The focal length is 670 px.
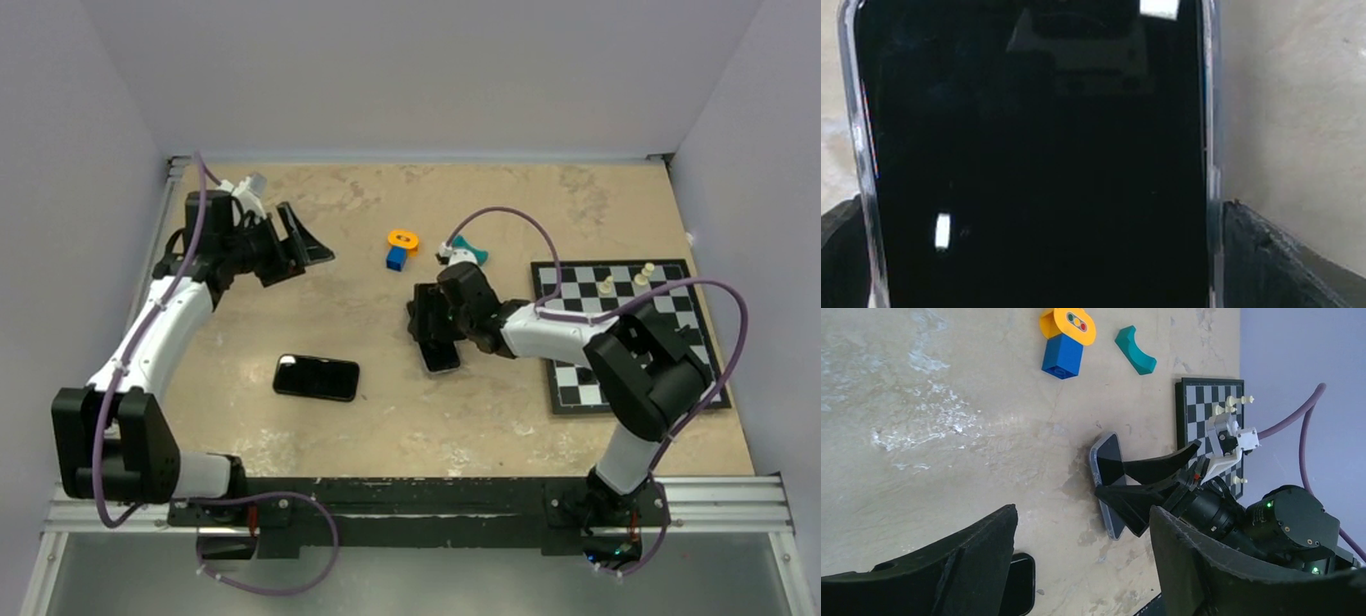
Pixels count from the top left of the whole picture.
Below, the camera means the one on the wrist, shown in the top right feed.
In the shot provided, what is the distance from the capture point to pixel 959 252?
139 mm

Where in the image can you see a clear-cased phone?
(1038, 206)

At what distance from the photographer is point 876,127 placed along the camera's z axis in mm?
133

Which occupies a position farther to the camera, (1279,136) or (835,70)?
(835,70)

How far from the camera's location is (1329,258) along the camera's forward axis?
0.504ft

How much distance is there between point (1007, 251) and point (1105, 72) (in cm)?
4.2

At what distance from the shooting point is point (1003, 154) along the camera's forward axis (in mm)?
135

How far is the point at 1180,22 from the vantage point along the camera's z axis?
0.129 m

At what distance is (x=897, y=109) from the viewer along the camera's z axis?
0.435ft

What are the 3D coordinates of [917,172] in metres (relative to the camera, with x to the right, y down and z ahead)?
(-0.036, 0.004, 0.136)

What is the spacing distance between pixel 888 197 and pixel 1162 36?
64 mm

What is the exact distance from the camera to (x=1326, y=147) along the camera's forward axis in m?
0.150

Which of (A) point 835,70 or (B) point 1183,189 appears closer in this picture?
(B) point 1183,189

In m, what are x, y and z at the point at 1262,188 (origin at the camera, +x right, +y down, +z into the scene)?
(0.038, 0.008, 0.154)

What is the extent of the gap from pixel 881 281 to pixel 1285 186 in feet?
0.300

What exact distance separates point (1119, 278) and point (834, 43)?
9.9 centimetres

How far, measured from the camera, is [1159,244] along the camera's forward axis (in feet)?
0.454

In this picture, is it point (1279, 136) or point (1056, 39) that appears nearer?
point (1056, 39)
